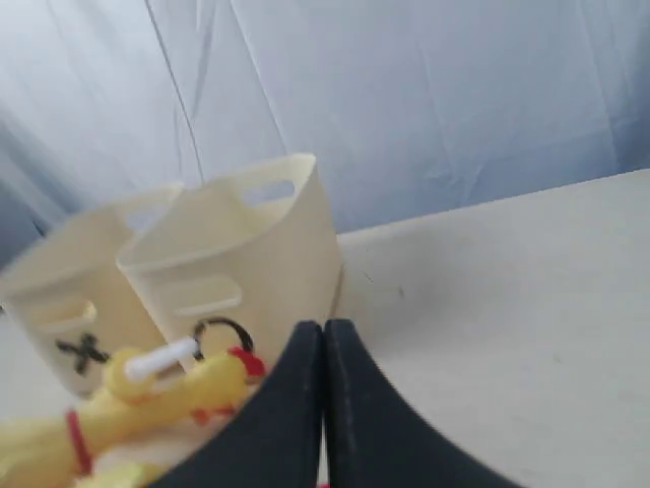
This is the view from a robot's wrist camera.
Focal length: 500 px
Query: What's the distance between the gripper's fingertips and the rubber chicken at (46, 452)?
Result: It measures 34.4 cm.
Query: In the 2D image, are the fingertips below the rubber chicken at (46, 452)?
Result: No.
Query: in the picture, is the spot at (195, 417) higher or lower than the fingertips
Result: In the picture, the spot at (195, 417) appears lower than the fingertips.
